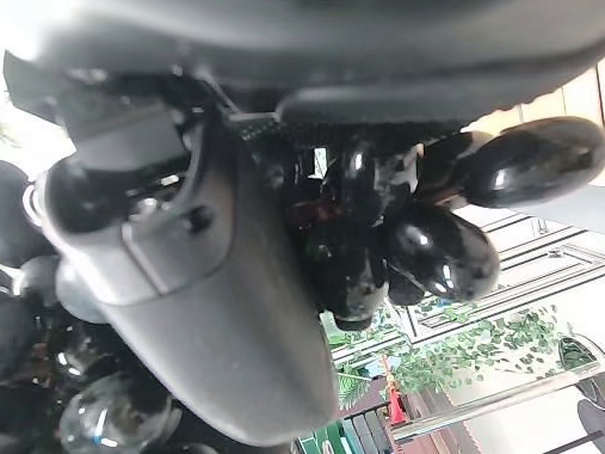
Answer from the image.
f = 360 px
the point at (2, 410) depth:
8.0 centimeters.
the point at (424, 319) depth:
108.1 centimeters.
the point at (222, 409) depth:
6.8 centimeters.
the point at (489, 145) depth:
8.7 centimeters.
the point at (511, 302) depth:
103.8 centimeters.
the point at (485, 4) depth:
4.3 centimeters.
